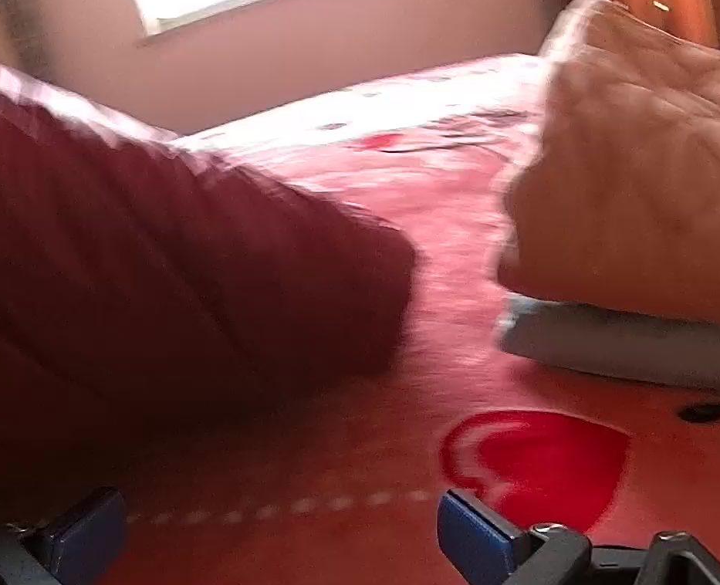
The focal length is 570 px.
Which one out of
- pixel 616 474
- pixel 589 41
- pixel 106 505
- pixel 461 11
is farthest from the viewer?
pixel 461 11

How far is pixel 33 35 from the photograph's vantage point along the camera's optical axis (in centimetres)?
207.3

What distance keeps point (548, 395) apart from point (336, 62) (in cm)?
233.4

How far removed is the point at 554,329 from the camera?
23.9 cm

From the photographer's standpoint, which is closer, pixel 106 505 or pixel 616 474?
pixel 106 505

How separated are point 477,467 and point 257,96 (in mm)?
2378

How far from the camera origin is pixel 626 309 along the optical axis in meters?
0.215

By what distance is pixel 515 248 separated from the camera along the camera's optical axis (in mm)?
237

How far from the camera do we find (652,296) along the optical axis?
0.203 m

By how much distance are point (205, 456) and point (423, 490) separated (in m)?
0.104

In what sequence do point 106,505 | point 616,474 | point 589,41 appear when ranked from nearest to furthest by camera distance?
1. point 106,505
2. point 616,474
3. point 589,41

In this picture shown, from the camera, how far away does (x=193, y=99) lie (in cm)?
232.5

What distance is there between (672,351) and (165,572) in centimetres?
22.0

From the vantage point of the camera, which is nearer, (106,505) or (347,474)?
(106,505)

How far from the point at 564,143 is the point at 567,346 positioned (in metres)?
0.087

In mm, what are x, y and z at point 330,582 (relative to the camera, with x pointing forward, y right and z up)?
(173, -9, -97)

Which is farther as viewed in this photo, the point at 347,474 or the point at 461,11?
the point at 461,11

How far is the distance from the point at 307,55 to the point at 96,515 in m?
2.446

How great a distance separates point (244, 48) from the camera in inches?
89.18

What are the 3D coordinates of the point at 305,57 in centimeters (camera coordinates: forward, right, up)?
(230.1, -21.2, 102.2)

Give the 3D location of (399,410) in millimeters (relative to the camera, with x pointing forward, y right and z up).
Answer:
(248, 18, -52)

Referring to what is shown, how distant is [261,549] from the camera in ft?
0.629

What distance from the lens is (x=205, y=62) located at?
89.42 inches
